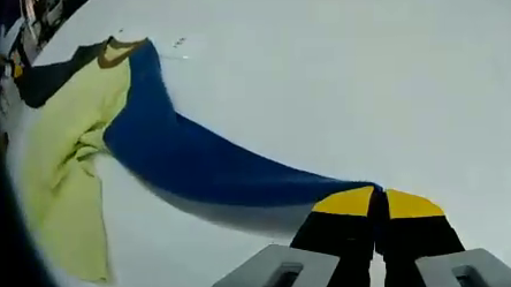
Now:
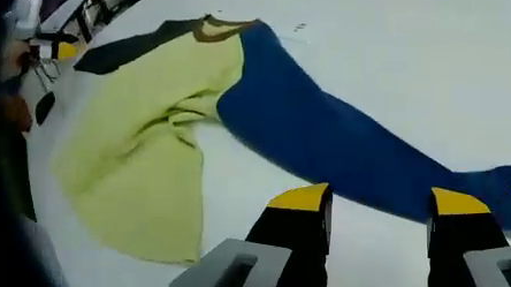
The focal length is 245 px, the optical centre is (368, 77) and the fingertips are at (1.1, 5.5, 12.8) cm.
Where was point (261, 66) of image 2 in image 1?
[141, 91]
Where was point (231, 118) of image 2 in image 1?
[114, 149]
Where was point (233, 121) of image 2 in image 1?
[115, 152]
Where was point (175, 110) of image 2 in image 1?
[79, 144]
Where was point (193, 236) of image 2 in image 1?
[102, 259]
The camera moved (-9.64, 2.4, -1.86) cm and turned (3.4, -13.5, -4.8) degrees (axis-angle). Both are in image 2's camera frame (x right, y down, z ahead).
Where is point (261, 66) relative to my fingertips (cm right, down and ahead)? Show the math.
Match in image 1: (141, 91)
Lens distortion: too large to triangulate
Depth ~ 27.7 cm
Right of the camera ~ -12.9 cm
Down from the camera ~ -1.4 cm
Offset = (right, down, depth) - fingertips = (-12.9, -1.4, 27.7) - (1.1, 5.5, 12.8) = (-14.0, -6.9, 14.9) cm
Between the fingers? no
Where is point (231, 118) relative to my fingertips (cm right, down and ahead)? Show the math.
Match in image 1: (114, 149)
Lens distortion: too large to triangulate
Depth ~ 21.0 cm
Right of the camera ~ -13.3 cm
Down from the camera ~ 4.0 cm
Offset = (right, down, depth) - fingertips = (-13.3, 4.0, 21.0) - (1.1, 5.5, 12.8) = (-14.4, -1.5, 8.2) cm
Between the fingers? no
